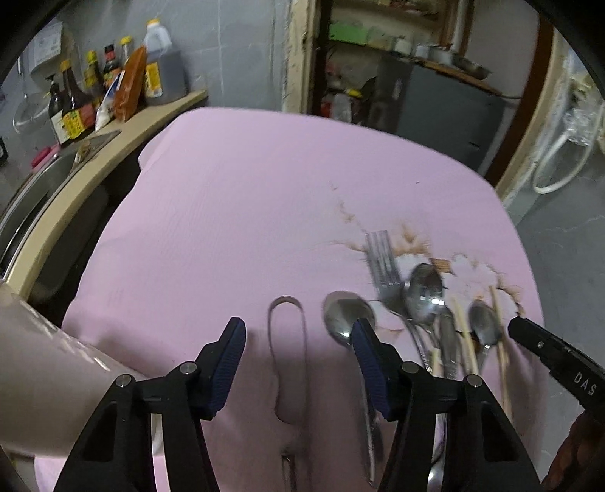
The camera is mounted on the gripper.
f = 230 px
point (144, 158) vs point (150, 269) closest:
point (150, 269)
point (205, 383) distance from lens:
70 millimeters
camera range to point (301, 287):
163 millimeters
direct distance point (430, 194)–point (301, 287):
191 millimeters
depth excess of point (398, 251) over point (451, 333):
45 millimeters
